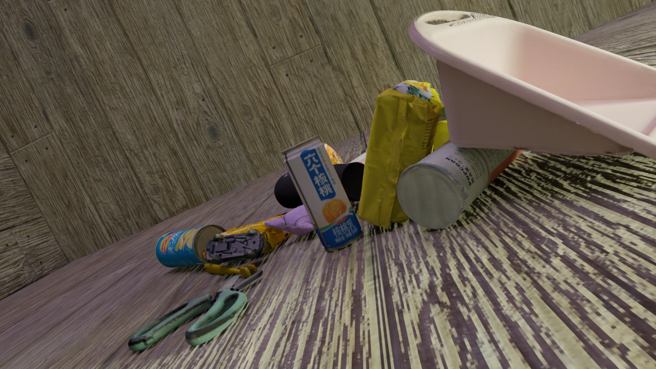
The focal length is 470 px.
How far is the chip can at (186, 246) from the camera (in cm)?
87.6
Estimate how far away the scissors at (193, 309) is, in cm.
53.6
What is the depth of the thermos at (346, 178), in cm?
80.8
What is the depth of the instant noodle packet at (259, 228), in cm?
75.6
